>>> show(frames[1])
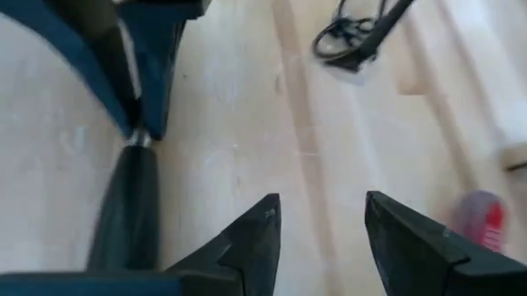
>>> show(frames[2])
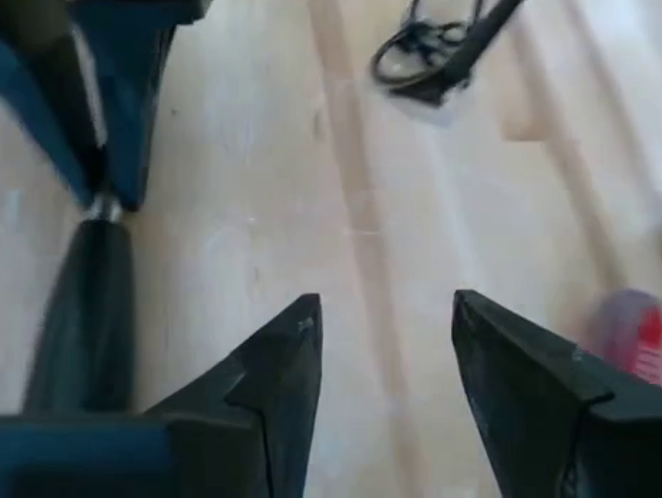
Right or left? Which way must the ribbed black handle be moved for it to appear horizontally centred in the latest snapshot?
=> Right
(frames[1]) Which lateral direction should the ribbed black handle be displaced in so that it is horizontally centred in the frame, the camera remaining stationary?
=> Right
